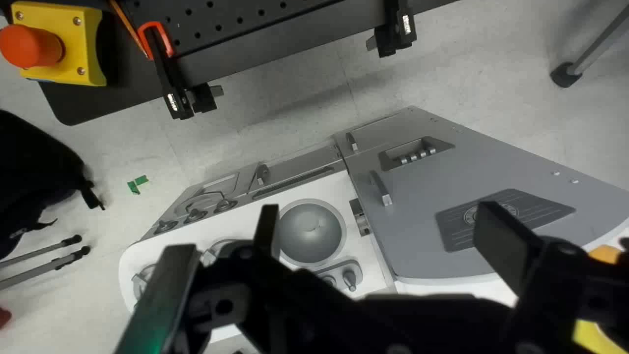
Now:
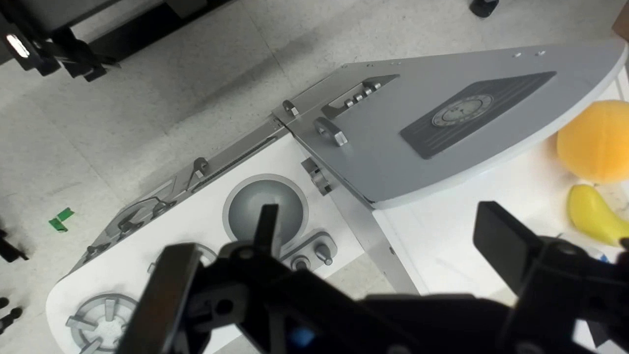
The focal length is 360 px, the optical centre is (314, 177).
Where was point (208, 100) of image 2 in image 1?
[281, 110]
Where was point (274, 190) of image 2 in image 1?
[320, 213]
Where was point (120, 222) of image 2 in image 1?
[188, 205]
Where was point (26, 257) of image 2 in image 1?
[103, 208]
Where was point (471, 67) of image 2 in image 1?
[515, 169]
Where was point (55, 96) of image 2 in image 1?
hidden
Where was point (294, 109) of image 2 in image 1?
[354, 145]
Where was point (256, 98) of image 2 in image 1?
[323, 117]
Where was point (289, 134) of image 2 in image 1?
[344, 171]
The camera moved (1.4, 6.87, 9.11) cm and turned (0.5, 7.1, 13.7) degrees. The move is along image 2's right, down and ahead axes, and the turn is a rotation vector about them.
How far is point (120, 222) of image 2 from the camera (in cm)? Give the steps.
In image 1: (188, 205)
Lens distortion: small
With the camera's turn undone = (188, 205) rotated by (-0.5, -7.1, -13.7) degrees = (147, 246)
Shift in x = 147 - 120 = 27 px
Pixels from centre = 147 - 314 = -167 px
Depth = (focal length * move right - pixels from centre * move ahead) / shift = (360 * 1.4 - (-167) * 9.11) / 27 = (504 - (-1521.37)) / 27 = 2025.37 / 27 = 75.0 cm
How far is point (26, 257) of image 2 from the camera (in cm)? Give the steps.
In image 1: (103, 208)
Lens distortion: small
With the camera's turn undone = (103, 208) rotated by (-0.5, -7.1, -13.7) degrees = (54, 273)
Shift in x = 54 - 26 = 28 px
Pixels from centre = 54 - 314 = -260 px
Depth = (focal length * move right - pixels from centre * move ahead) / shift = (360 * 1.4 - (-260) * 9.11) / 28 = (504 - (-2368.6)) / 28 = 2872.6 / 28 = 102.6 cm
